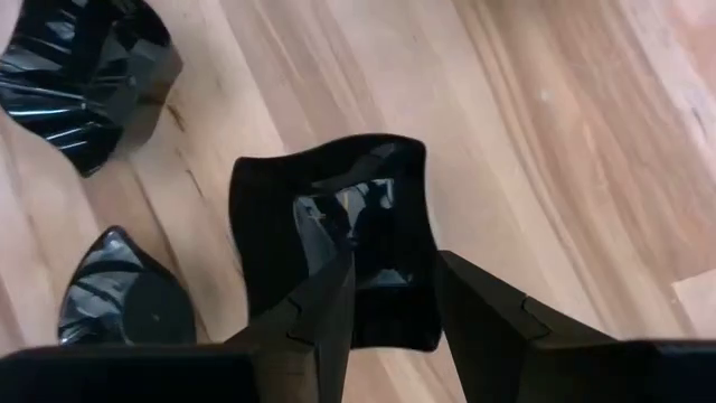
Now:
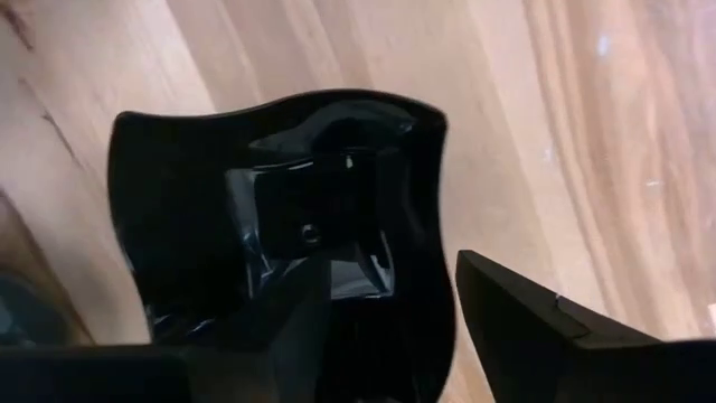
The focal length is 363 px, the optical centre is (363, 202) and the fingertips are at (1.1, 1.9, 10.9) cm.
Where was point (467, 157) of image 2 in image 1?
[457, 177]
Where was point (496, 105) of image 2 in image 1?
[474, 141]
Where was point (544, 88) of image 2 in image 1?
[507, 127]
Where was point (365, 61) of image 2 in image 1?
[383, 120]
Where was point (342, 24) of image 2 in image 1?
[367, 98]
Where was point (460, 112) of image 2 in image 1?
[448, 148]
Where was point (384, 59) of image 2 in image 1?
[397, 119]
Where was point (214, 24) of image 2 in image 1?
[289, 105]
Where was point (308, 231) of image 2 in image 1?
[351, 236]
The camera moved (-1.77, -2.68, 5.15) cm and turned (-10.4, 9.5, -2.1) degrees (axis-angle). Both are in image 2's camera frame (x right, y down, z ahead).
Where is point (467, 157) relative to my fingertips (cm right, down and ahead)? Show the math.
In image 1: (457, 177)
Lens distortion: small
Without the rotation = (457, 177) rotated by (10.4, -9.5, 2.1) degrees = (399, 113)
Disparity in x = 399 − 467 = -68 px
Pixels from centre = 399 − 363 = 36 px
Depth = (focal length × move right − pixels from centre × move ahead) / disparity = (363 × (-1.77) − 36 × 5.15) / (-68) = (-642.51 − 185.4) / (-68) = -827.91 / (-68) = 12.2 cm
Right of the camera = (x − centre x) × depth / focal length = (467 − 363) × 12.2 / 363 = 3.5 cm
Down from the camera = (y − centre y) × depth / focal length = (157 − 202) × 12.2 / 363 = -1.5 cm
Offset = (right, down, depth) − fingertips = (3.5, -1.5, 12.2) − (1.1, 1.9, 10.9) = (2.4, -3.4, 1.3) cm
Between the fingers? no
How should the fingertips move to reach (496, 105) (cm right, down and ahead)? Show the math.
In image 1: (474, 141)
Lens distortion: small
Without the rotation = (474, 141) rotated by (10.4, -9.5, 2.1) degrees = (418, 77)
Disparity in x = 418 − 496 = -78 px
Pixels from centre = 418 − 363 = 55 px
Depth = (focal length × move right − pixels from centre × move ahead) / disparity = (363 × (-1.77) − 55 × 5.15) / (-78) = (-642.51 − 283.25) / (-78) = -925.76 / (-78) = 11.9 cm
Right of the camera = (x − centre x) × depth / focal length = (496 − 363) × 11.9 / 363 = 4.4 cm
Down from the camera = (y − centre y) × depth / focal length = (105 − 202) × 11.9 / 363 = -3.2 cm
Offset = (right, down, depth) − fingertips = (4.4, -3.2, 11.9) − (1.1, 1.9, 10.9) = (3.3, -5.1, 1.0) cm
Between the fingers? no
